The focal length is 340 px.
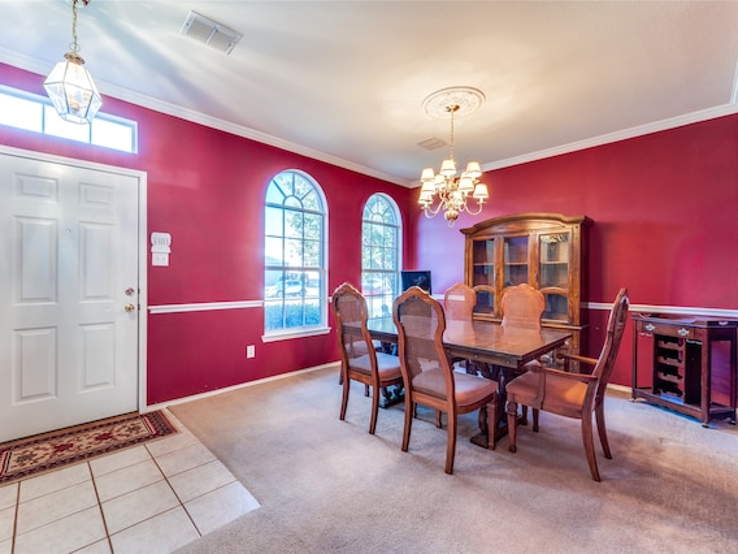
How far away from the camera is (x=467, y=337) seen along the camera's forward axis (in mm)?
2502

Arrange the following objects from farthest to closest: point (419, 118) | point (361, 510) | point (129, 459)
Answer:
point (419, 118), point (129, 459), point (361, 510)

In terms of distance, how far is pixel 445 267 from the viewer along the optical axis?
203 inches

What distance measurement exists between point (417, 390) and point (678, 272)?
2.93 meters

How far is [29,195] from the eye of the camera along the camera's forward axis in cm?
238

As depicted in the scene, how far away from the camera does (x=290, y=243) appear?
4.08 m

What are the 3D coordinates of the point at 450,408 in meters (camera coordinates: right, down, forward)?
(0.49, 0.81, 2.10)

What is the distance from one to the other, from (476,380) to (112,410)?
9.47ft

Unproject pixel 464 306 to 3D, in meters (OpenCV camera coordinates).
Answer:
(0.98, 0.30, 3.55)

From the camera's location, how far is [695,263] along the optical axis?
324 centimetres

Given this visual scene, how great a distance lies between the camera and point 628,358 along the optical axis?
3604mm

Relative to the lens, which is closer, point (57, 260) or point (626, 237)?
point (57, 260)

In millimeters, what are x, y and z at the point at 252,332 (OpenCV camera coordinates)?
(-1252, 592, 3639)

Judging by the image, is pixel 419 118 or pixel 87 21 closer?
pixel 87 21

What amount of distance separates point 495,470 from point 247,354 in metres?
2.57

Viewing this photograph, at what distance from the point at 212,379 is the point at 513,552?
2.84 m

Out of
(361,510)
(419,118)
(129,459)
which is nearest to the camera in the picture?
(361,510)

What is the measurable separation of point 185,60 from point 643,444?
4.20 metres

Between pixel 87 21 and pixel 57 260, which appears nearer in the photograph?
pixel 87 21

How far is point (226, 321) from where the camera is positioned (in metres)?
3.43

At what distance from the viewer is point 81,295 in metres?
2.60

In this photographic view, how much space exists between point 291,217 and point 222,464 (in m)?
2.73

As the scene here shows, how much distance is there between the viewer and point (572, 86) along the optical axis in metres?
2.72
